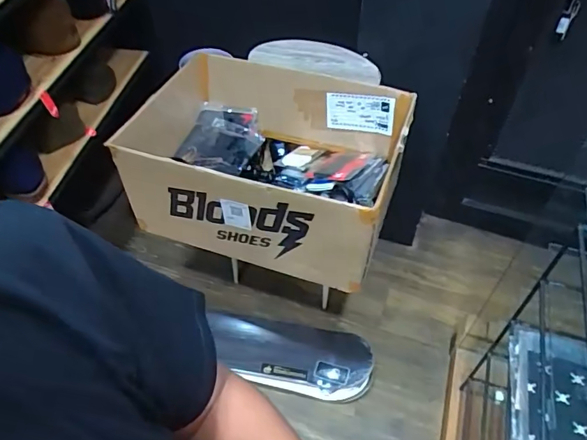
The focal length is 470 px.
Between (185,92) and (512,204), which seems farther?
(512,204)

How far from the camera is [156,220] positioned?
1353 millimetres

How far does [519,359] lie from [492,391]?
0.373m

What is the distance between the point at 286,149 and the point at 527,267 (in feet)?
3.418

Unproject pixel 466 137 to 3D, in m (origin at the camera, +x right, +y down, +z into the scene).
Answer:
(0.575, -0.275, 1.559)

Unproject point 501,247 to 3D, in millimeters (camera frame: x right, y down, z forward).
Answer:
(816, 109, 1839)

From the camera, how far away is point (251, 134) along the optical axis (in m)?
1.509

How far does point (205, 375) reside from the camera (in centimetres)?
44.3

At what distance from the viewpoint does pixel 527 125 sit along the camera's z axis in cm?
146.4

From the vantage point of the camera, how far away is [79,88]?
160.4 cm

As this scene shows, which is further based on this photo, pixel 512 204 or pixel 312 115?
pixel 512 204

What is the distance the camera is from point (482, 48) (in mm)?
1236

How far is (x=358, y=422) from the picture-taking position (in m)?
1.450

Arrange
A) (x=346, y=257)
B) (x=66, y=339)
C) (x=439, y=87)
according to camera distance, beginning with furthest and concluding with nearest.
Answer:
(x=439, y=87) > (x=346, y=257) > (x=66, y=339)

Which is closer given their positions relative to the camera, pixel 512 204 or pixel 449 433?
pixel 449 433

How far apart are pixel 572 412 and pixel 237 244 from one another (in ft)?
2.794

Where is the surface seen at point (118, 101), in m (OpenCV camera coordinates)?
(-0.601, -0.406, 1.607)

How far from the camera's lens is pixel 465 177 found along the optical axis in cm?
170.8

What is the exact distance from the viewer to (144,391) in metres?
0.330

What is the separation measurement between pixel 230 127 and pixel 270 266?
0.514m

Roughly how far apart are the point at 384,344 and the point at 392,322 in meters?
0.110

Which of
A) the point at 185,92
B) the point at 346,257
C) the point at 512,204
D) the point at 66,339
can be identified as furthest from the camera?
the point at 512,204

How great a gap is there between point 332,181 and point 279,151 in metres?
0.327
